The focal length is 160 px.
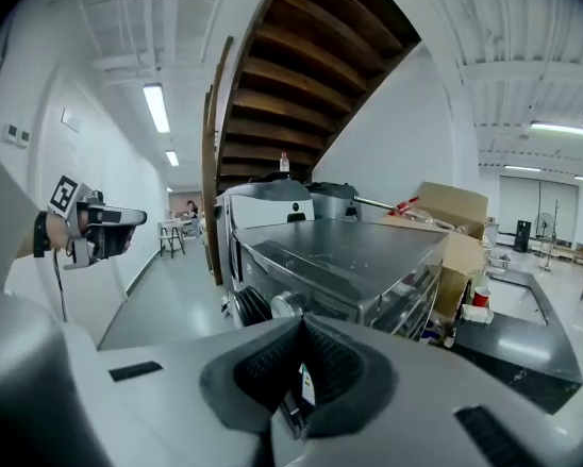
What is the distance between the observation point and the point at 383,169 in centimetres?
130.1

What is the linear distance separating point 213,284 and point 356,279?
6.910 feet

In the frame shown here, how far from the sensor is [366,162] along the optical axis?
56.03 inches

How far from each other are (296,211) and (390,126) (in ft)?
4.021

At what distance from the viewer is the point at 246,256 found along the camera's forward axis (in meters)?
0.381

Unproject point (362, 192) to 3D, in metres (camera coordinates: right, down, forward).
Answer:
(0.726, -0.433, 1.532)

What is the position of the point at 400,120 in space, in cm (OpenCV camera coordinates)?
(93.5, -100.4, 105.1)

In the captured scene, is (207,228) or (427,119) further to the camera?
(207,228)

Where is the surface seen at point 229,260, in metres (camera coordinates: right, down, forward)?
(-0.410, 0.173, 1.023)

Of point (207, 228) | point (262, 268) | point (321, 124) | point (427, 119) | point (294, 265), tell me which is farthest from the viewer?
point (207, 228)

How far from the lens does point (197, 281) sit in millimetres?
1983

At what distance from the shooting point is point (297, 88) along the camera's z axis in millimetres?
1038

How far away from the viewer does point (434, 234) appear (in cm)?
36.0

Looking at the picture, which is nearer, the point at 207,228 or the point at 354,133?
the point at 354,133

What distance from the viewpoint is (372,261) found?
232mm

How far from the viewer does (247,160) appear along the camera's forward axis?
5.267 feet

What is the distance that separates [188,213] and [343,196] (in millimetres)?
4395

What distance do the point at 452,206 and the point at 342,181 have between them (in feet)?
3.720

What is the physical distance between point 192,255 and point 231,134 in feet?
8.635

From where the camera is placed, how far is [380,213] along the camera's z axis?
1.347m

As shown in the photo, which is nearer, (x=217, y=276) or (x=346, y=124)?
(x=346, y=124)

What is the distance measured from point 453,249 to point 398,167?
1.046m

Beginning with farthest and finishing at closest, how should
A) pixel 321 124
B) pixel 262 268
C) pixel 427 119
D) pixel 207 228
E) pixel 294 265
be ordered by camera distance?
pixel 207 228, pixel 321 124, pixel 427 119, pixel 262 268, pixel 294 265
